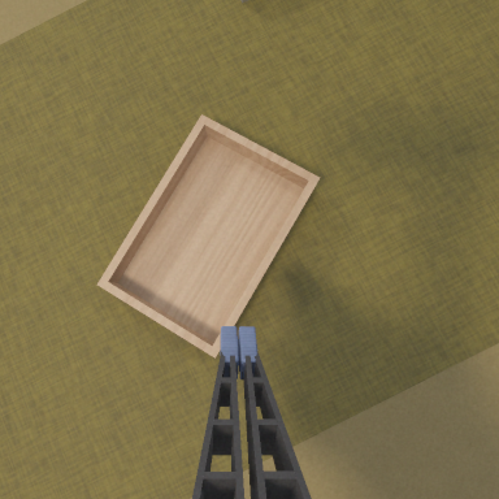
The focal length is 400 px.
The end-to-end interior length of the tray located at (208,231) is 0.11 m.
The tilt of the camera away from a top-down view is 8°.
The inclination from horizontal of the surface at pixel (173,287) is 0°.
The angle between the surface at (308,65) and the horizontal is 0°.
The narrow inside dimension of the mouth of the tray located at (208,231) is 0.07 m.
